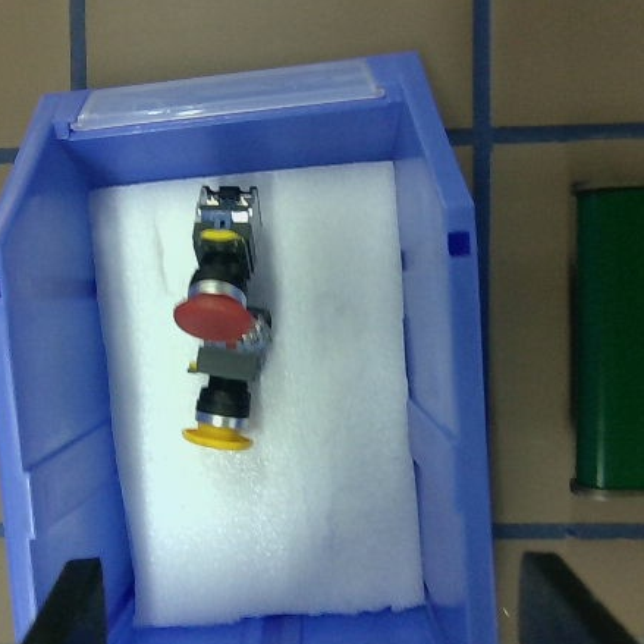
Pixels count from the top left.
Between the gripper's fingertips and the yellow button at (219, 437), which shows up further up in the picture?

the yellow button at (219, 437)

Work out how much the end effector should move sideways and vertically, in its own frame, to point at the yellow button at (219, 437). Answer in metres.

left: 0.035 metres, then down: 0.036 metres

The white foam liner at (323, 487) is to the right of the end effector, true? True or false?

true

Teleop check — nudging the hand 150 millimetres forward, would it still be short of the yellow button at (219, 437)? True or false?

true

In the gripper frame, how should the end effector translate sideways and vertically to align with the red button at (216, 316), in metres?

left: 0.035 metres, then up: 0.039 metres

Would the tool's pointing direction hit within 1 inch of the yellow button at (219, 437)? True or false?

false

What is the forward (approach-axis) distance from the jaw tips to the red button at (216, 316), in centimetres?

23.1 centimetres

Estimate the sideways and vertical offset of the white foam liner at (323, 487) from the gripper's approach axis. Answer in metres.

right: 0.030 metres, then down: 0.075 metres

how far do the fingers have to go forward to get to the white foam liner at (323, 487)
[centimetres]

26.8 centimetres

